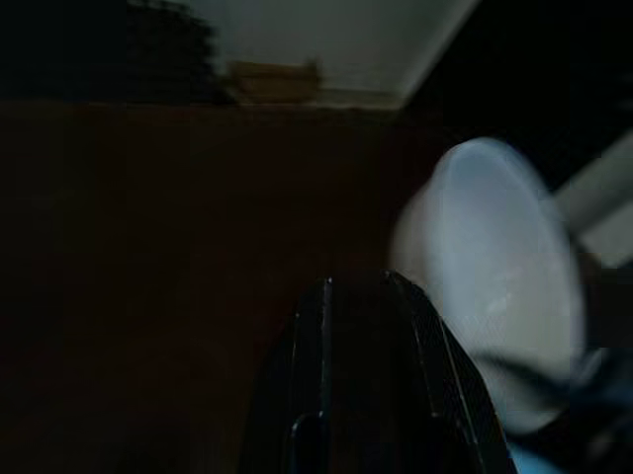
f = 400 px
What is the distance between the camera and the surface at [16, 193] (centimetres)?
It's 26 centimetres away.
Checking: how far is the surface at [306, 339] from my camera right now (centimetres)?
Roughly 8 centimetres.
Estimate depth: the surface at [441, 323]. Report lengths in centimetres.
Somewhere near 8 centimetres.
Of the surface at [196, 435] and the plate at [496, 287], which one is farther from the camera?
The plate at [496, 287] sits farther back.
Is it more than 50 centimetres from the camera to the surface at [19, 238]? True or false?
False.
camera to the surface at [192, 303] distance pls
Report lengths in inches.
The camera is 11 inches from the surface at [192, 303].
